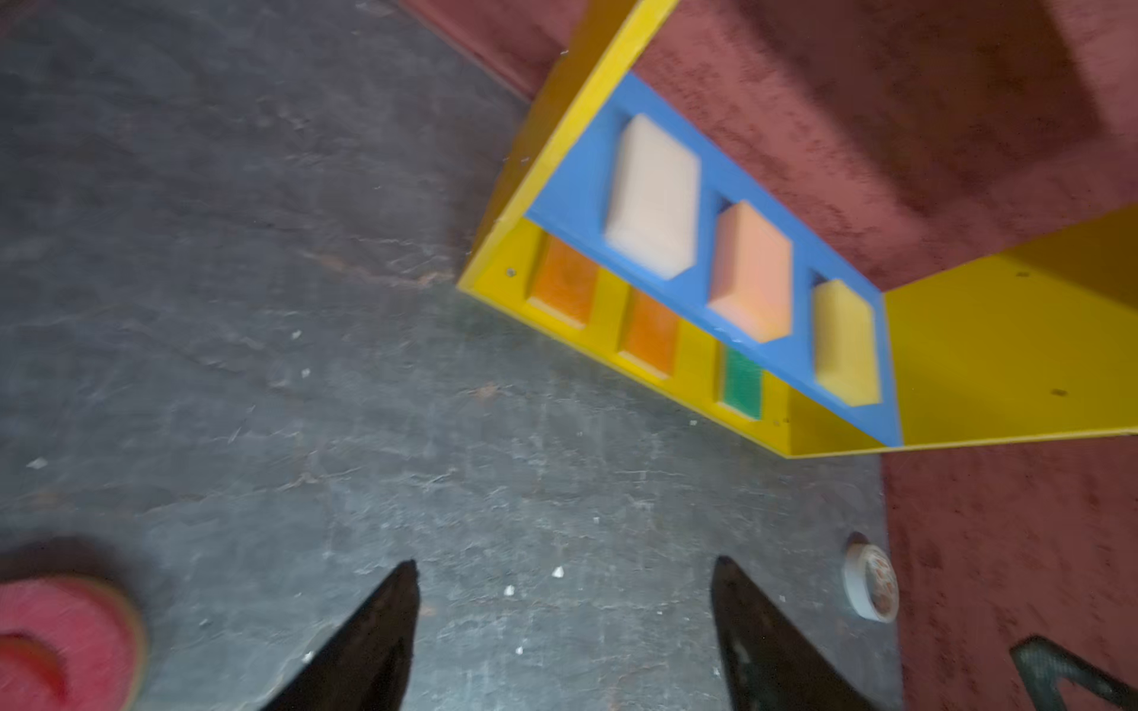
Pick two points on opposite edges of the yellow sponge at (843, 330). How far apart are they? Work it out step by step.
Actual size: about 12.2 cm
Opposite edges: (839, 280), (849, 405)
Size in the image = sqrt((849 - 839)^2 + (405 - 280)^2) = 125 px
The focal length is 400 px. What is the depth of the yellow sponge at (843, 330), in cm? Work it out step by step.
Distance from the camera = focal length * actual size / size in the image = 400 * 12.2 / 125 = 39.0 cm
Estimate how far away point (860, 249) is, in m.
0.608
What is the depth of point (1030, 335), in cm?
40.0
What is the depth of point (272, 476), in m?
0.280
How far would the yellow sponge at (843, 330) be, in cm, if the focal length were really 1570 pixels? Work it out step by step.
Distance from the camera = focal length * actual size / size in the image = 1570 * 12.2 / 125 = 153.2 cm
